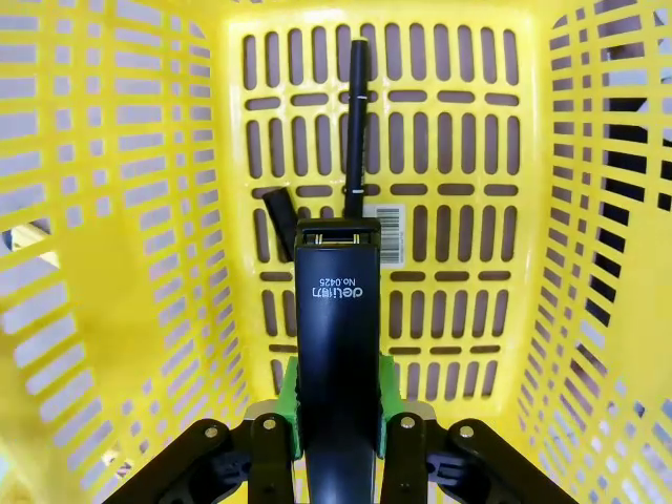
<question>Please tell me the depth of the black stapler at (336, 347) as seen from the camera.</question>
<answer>12.3 centimetres.</answer>
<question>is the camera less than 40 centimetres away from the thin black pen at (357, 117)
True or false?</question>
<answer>True</answer>
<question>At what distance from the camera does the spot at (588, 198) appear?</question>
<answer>It's roughly 15.7 centimetres from the lens.</answer>
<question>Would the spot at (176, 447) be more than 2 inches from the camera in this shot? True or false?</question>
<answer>True</answer>
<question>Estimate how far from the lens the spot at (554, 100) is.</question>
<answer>Somewhere near 17.0 centimetres.</answer>
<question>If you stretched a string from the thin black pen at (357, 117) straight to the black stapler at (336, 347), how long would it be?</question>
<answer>I'd say 12.9 centimetres.</answer>
